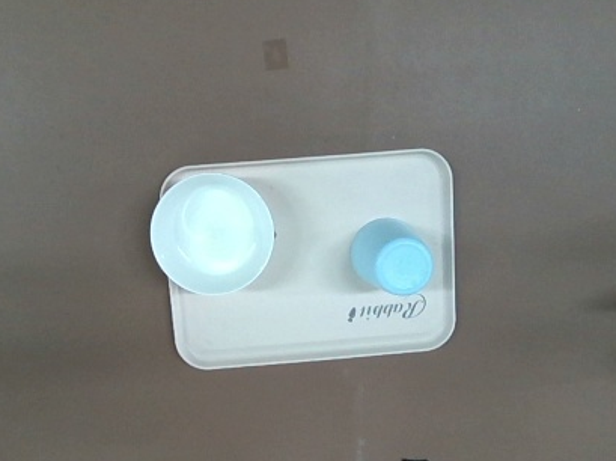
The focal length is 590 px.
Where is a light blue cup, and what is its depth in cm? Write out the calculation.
Location: (390, 259)
Edge pixels: (368, 282), (415, 235)
Span in pixels = √((415 - 368)² + (282 - 235)²) = 66 px
Actual span ≈ 6.4 cm
Distance = focal length · actual span / span in pixels = 590 · 6.4 / 66 = 57.2 cm
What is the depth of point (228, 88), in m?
0.59
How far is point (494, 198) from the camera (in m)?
0.62
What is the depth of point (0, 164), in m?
0.60
